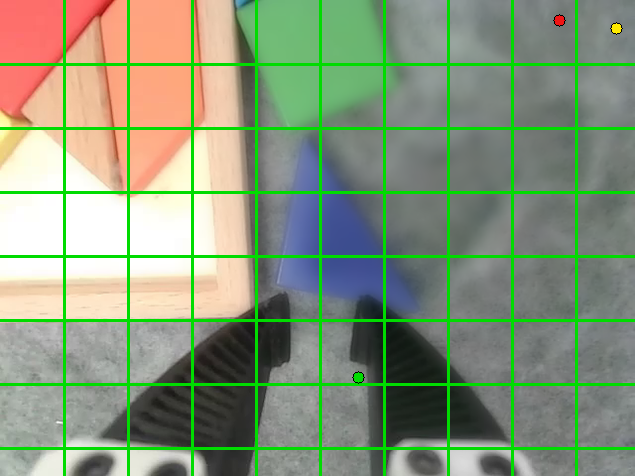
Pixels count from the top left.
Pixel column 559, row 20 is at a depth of 12.9 cm.
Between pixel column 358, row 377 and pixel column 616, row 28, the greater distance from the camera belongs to pixel column 358, row 377.
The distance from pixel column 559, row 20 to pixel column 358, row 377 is 12.8 cm.
